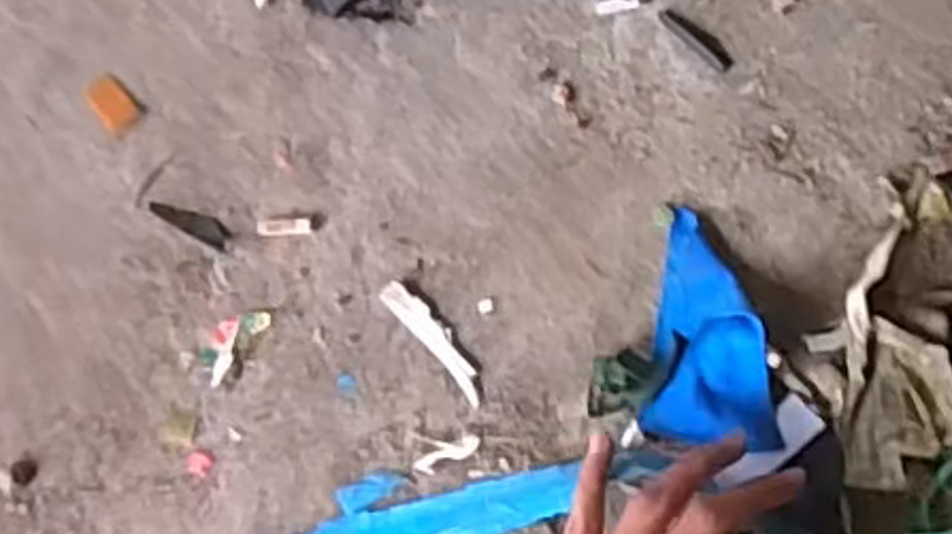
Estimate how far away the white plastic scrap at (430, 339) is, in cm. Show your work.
Opposite edges: (384, 285), (482, 401)
Actual size ≈ 6.2 cm
Apparent size = √((482 - 384)² + (401 - 285)²) = 152 px
Focal length ≈ 1250 px
Distance = focal length × actual size / apparent size = 1250 × 6.2 / 152 = 51.0 cm
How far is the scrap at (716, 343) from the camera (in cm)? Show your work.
Opposite edges: (691, 209), (650, 438)
Actual size ≈ 9.3 cm
Apparent size = √((691 - 650)² + (438 - 209)²) = 233 px
Distance = focal length × actual size / apparent size = 1250 × 9.3 / 233 = 49.9 cm
